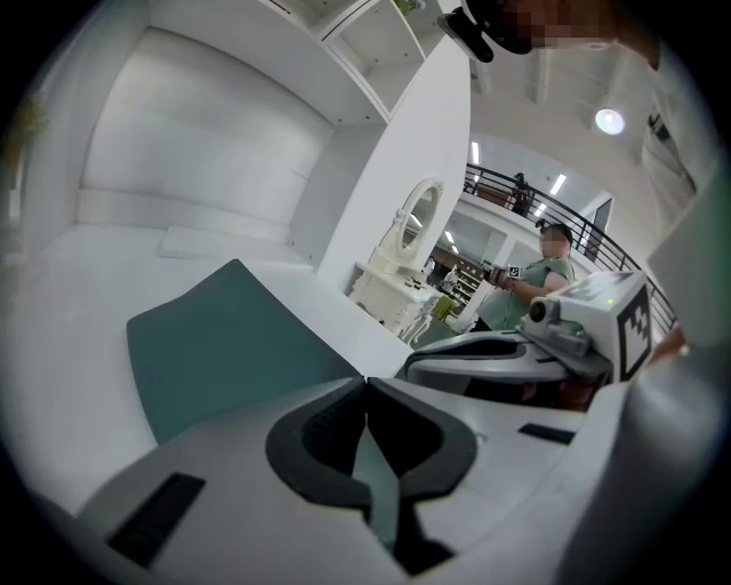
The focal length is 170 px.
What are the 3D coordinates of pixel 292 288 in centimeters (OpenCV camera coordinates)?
(-16.7, -0.8, 38.4)

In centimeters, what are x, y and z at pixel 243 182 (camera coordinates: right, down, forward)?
(-37.3, -33.9, 41.6)

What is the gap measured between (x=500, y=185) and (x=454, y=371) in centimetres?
487.0

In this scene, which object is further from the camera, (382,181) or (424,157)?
(424,157)

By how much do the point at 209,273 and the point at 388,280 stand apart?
0.862 meters

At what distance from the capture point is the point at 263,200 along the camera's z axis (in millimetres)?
496

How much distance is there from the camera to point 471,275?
4061mm

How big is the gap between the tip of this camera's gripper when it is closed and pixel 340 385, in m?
0.030

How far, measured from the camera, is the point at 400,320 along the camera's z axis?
99.1cm

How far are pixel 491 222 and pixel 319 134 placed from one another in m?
3.941

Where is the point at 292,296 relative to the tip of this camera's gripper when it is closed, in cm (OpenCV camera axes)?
(-16.2, -4.3, 24.5)

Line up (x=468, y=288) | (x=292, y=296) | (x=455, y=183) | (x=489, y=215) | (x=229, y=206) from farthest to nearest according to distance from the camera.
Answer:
(x=468, y=288), (x=489, y=215), (x=455, y=183), (x=229, y=206), (x=292, y=296)

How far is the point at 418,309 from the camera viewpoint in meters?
1.043

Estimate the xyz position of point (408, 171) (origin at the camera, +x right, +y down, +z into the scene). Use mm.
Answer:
(275, -757, 943)

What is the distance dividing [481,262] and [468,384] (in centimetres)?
478.1

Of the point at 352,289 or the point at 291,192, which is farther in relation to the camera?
the point at 352,289

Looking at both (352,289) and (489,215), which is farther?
(489,215)

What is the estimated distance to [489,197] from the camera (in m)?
3.143

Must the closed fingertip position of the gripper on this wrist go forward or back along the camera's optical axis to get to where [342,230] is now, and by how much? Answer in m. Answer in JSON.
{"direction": "forward", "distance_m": 0.409}

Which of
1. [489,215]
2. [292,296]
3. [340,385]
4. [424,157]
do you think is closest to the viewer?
[340,385]

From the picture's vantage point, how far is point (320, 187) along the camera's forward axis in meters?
0.534

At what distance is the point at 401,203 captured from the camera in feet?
3.606

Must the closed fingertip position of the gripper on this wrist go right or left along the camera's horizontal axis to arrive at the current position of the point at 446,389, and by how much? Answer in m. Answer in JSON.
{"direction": "right", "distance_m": 0.042}

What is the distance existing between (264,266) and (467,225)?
14.588 ft

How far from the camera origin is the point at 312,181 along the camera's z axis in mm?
559

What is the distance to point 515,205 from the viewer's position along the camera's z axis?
8.857 feet

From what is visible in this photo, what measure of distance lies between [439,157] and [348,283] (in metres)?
1.212
